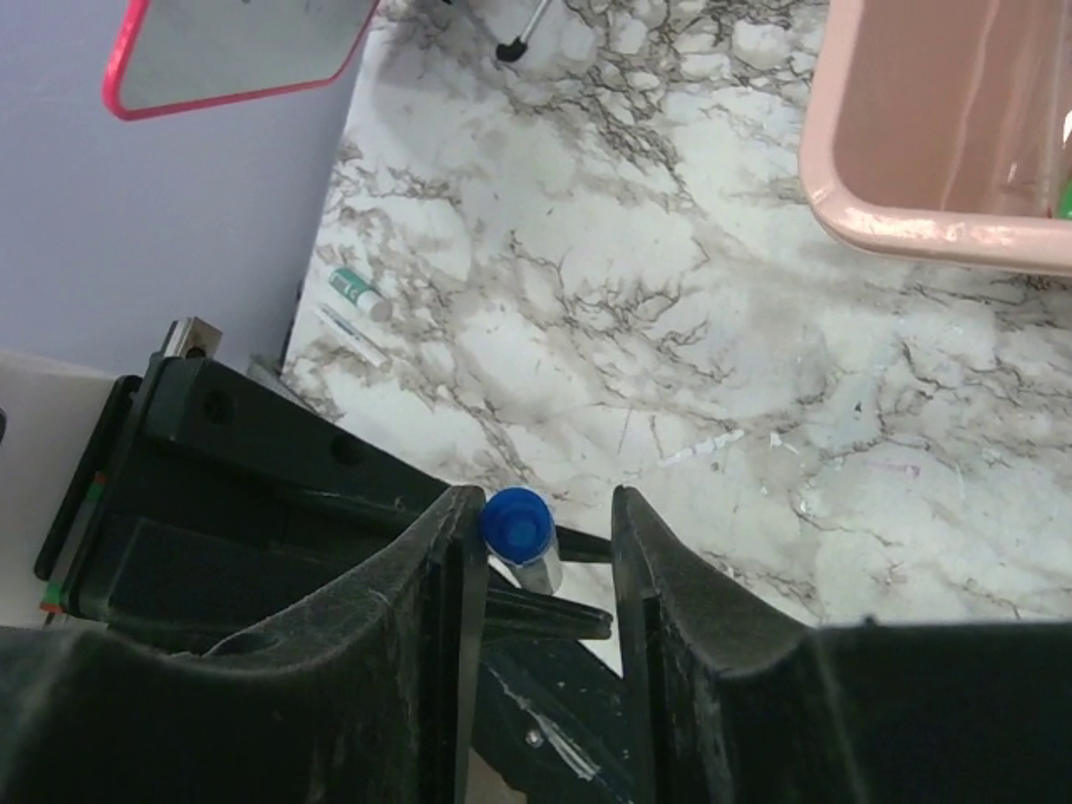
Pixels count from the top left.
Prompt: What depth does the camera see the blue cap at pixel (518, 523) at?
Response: 0.13 meters

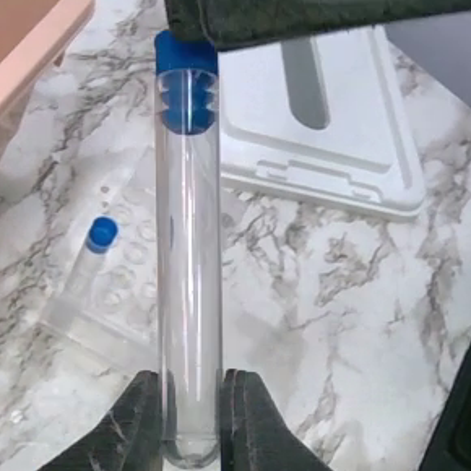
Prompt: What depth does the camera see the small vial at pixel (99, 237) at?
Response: 0.34 meters

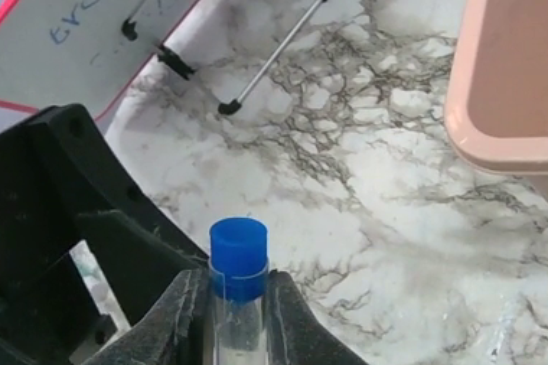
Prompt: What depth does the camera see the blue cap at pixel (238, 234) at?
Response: 0.14 meters

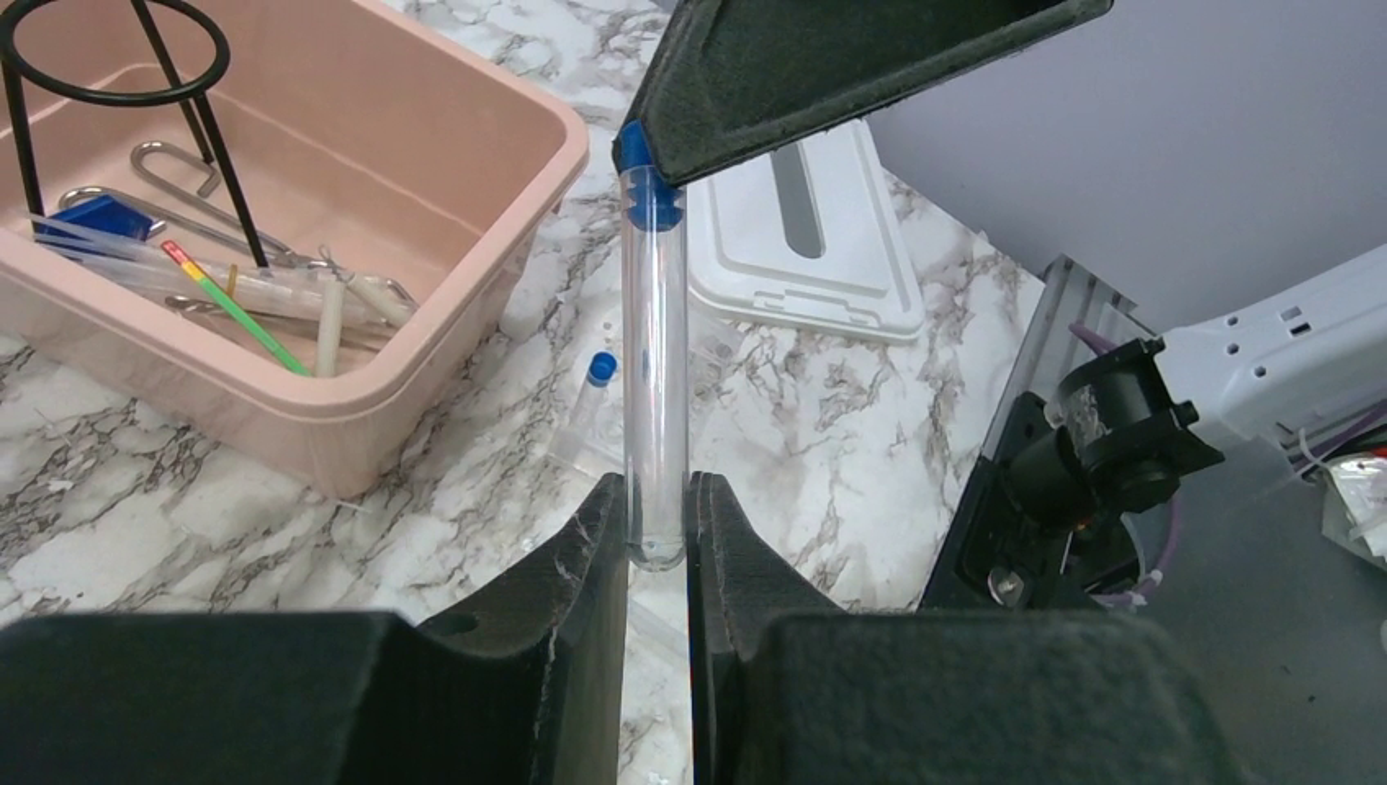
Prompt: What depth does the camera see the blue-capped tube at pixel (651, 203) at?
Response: 0.13 meters

